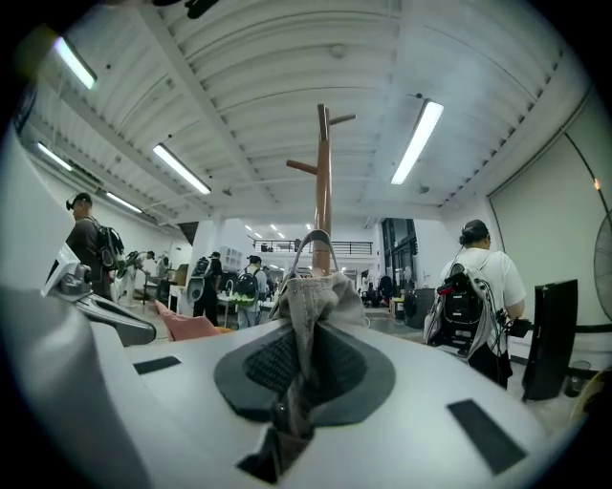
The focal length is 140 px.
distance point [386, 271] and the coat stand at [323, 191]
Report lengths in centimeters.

That's roughly 659.1 centimeters.

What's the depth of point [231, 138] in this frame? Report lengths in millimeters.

Somewhere near 1719 millimeters.

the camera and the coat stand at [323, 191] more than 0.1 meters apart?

yes

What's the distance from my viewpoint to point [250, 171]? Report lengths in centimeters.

Maybe 234.3 centimeters.

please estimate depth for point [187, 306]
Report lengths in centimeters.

It's roughly 281.4 centimeters from the lens.

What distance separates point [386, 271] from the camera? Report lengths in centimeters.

578.1 centimeters.

